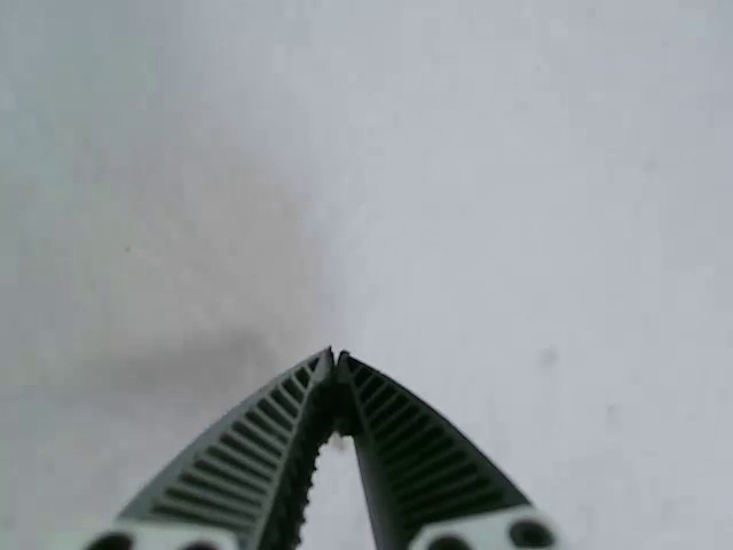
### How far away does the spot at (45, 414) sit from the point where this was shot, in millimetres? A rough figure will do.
115 mm

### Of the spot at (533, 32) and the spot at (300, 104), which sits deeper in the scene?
the spot at (533, 32)

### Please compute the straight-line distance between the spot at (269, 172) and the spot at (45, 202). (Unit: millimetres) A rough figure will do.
52 mm

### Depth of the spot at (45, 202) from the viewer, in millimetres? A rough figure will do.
119 mm

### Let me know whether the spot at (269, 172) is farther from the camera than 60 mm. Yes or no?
yes

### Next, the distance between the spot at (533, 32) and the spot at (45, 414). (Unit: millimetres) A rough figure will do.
170 mm

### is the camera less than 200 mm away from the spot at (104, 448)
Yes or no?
yes

